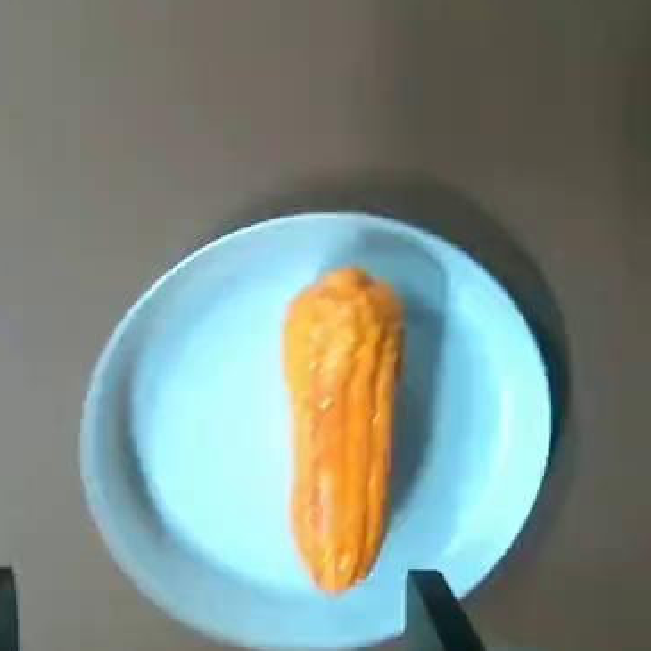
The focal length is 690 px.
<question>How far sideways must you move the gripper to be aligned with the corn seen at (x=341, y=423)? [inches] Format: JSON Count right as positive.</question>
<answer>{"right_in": 1.5}</answer>
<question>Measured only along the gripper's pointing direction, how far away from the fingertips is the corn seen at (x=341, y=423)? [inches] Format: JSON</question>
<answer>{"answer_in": 3.6}</answer>
